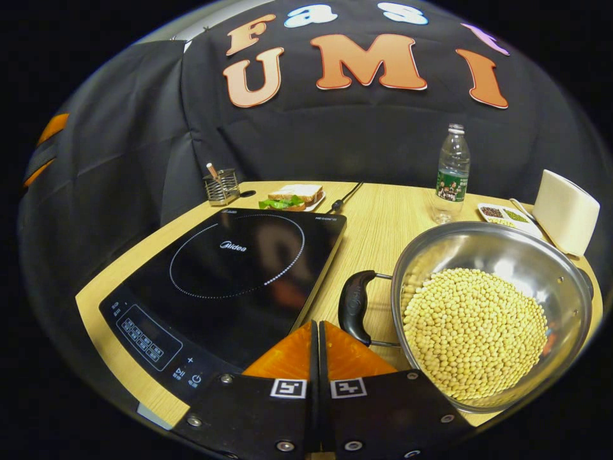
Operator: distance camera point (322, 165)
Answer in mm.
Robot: About 696 millimetres.
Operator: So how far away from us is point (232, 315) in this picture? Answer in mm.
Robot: About 162 millimetres.
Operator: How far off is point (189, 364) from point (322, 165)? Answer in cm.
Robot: About 71.7 centimetres.
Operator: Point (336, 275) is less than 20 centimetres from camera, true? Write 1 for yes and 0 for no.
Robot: 0
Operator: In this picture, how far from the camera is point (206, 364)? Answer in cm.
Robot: About 11.3 centimetres.
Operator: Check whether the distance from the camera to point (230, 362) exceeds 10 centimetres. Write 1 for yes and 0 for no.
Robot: 1
